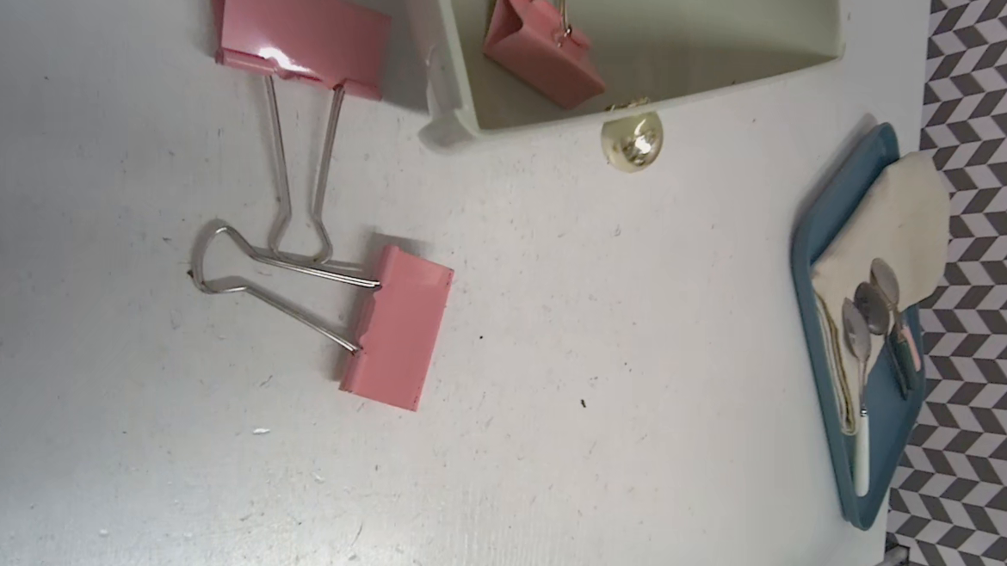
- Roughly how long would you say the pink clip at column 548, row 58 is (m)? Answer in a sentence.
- Based on the photo, the length of the pink clip at column 548, row 58 is estimated at 0.051 m.
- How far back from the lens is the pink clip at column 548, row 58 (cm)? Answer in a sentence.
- From the lens, the pink clip at column 548, row 58 is about 22.3 cm away.
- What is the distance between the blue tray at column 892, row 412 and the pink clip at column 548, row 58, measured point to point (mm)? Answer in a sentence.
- The real-world distance between the blue tray at column 892, row 412 and the pink clip at column 548, row 58 is approximately 554 mm.
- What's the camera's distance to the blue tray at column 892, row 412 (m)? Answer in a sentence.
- The distance between the lens and the blue tray at column 892, row 412 is 0.579 m.
